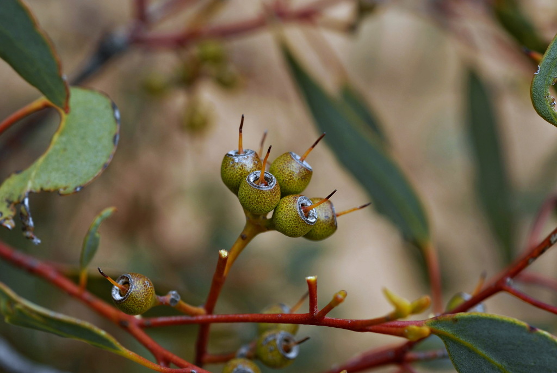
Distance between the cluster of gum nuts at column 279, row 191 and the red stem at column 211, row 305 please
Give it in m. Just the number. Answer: 0.024
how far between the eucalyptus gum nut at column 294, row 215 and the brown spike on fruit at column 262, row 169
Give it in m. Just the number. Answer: 0.010
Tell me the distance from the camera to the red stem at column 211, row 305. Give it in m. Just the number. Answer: 0.139
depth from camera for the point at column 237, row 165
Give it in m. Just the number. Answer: 0.138
